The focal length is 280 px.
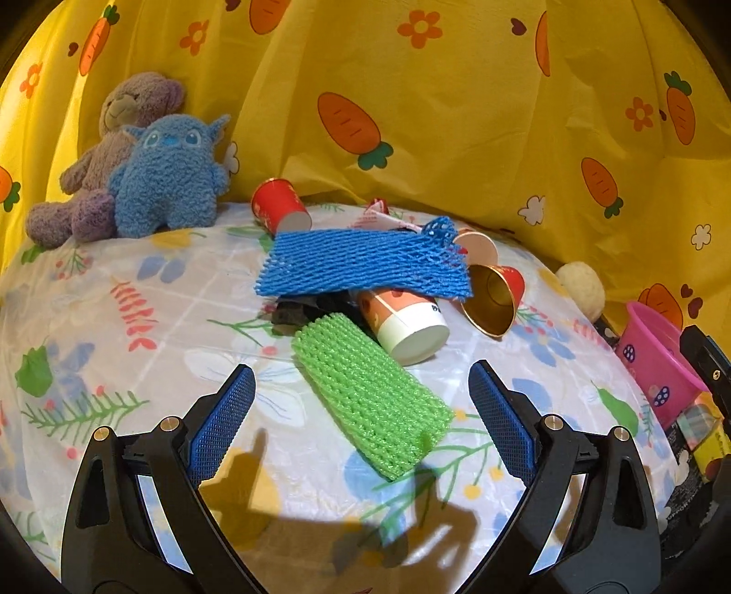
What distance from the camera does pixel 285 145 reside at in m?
0.358

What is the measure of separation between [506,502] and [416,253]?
207mm

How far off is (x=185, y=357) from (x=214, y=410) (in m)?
0.142

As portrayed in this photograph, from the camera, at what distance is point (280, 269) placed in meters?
0.226

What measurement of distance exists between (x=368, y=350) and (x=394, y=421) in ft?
0.188

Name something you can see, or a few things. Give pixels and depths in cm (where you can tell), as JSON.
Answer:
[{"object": "green foam net", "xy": [369, 402]}, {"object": "blue foam net", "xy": [361, 265]}, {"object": "table", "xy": [114, 293]}, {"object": "white-bottomed paper cup", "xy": [404, 322], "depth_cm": 20.0}]

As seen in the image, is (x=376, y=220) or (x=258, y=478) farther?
(x=376, y=220)

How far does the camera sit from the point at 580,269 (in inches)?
17.20

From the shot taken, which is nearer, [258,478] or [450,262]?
[258,478]

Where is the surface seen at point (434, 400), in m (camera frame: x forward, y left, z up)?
(0.172, -0.048, -0.073)

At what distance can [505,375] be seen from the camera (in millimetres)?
231

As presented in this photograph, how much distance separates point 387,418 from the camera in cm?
15.9

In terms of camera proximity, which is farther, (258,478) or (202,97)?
(202,97)

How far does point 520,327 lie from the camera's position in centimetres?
29.9

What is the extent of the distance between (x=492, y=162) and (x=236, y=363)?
444 millimetres

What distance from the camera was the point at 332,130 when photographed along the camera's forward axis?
0.420 meters

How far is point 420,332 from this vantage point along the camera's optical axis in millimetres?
197

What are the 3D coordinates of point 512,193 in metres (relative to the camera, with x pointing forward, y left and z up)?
(0.400, -0.255, 0.165)
